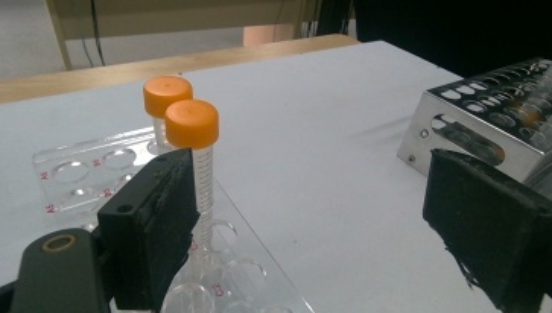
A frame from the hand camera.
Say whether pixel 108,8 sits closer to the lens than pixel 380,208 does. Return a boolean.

false

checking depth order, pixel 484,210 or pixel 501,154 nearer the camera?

pixel 484,210

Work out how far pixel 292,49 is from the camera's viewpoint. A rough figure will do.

59 cm

